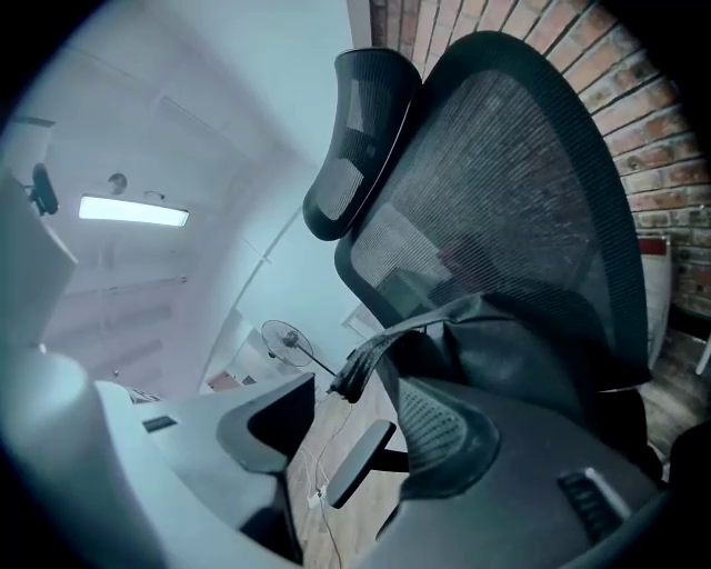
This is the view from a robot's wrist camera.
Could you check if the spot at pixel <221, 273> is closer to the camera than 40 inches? no
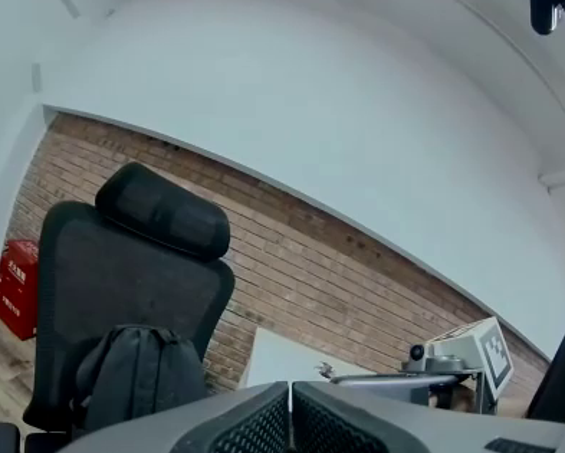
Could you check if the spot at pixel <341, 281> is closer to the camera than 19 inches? no
